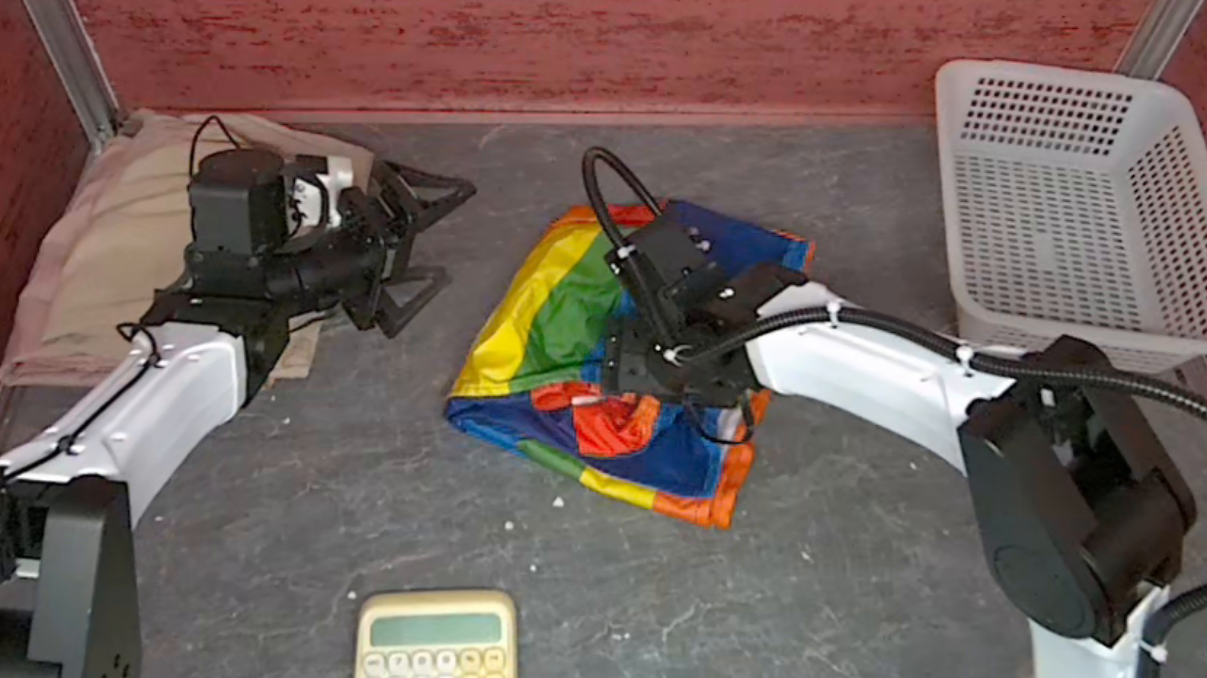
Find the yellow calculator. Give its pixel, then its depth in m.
(435, 674), 0.822 m
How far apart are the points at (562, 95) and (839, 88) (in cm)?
33.0
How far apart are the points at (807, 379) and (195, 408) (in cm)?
36.9
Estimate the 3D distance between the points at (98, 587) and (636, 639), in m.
0.52
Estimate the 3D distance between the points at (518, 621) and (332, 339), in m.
0.34
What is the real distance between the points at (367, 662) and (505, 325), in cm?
31.0
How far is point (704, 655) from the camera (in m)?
0.85
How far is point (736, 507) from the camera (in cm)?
91.9
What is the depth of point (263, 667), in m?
0.84
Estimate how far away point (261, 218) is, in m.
0.72
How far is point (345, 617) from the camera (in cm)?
87.0
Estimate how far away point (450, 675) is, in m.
0.82
